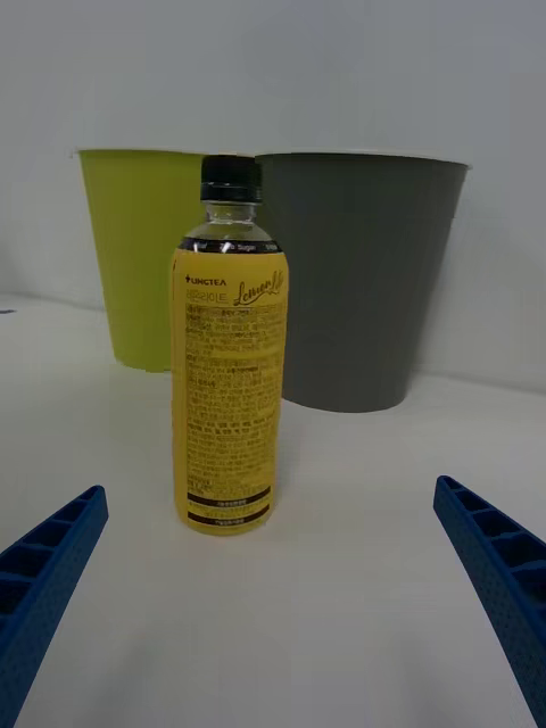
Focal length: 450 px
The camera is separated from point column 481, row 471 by 34.9 cm.
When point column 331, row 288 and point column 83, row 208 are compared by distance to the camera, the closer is point column 331, row 288.
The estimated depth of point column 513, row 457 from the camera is 37.1 cm.
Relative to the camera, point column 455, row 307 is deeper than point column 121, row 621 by 31.7 cm.
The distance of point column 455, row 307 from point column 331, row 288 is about 21.6 cm.
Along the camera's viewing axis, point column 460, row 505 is 13.1 cm out.
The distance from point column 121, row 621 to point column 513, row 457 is 32.3 cm.
